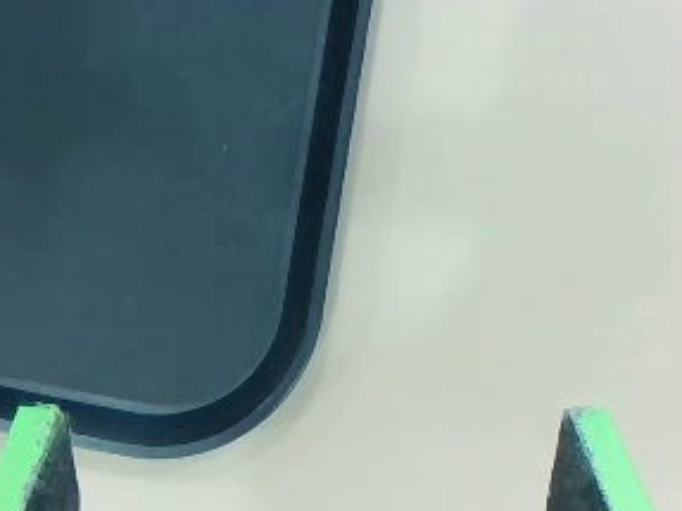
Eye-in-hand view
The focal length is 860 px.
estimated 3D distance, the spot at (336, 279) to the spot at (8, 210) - 0.124 m.
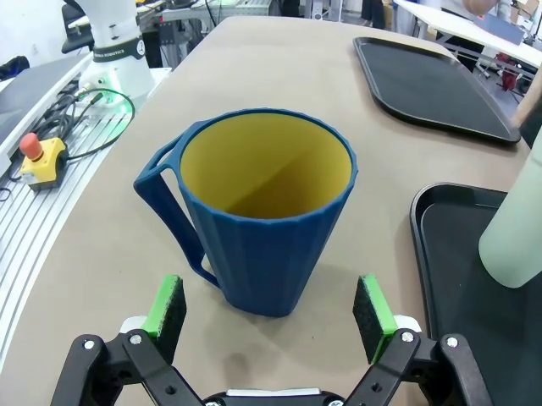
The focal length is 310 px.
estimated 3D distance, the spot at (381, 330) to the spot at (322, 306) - 0.115 m.
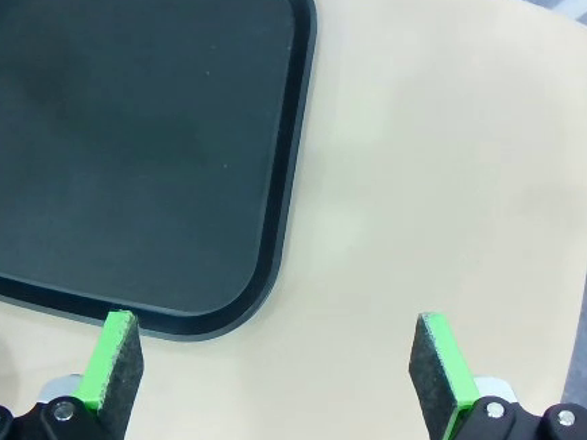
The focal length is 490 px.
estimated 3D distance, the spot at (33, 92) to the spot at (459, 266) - 0.321 m.
